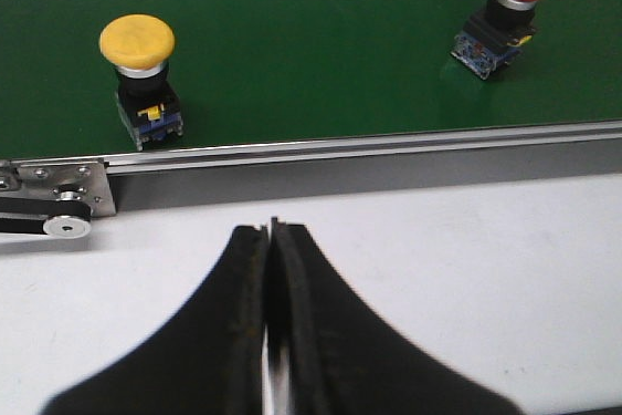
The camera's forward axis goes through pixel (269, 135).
Tell me the x, y and z of the yellow button as seen from the camera, in cm, with x right, y up, z backward.
Answer: (-7.0, 4.9, -28.1)
